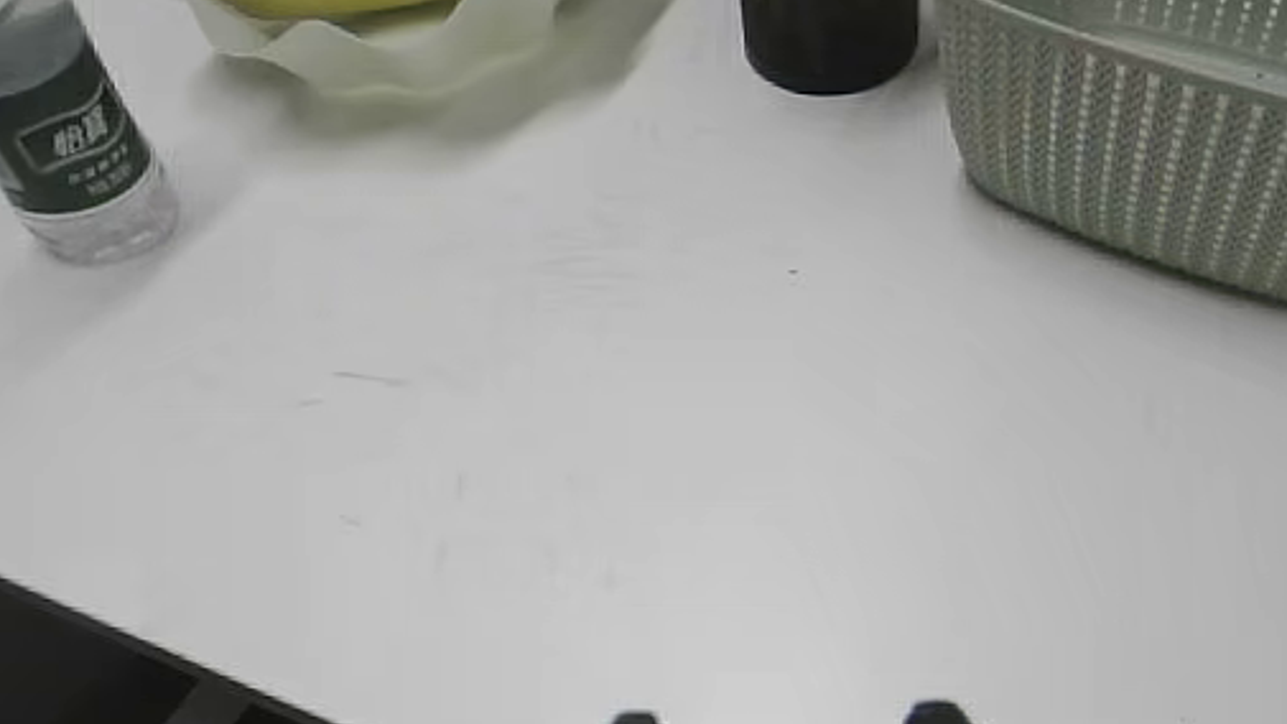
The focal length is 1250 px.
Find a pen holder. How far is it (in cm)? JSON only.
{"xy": [826, 31], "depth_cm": 50.5}
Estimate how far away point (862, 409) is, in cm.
43.0
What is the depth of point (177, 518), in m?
0.424
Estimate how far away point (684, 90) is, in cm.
53.2
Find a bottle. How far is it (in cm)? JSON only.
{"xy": [70, 123], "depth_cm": 45.1}
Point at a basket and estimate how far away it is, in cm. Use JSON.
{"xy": [1255, 113], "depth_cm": 37.9}
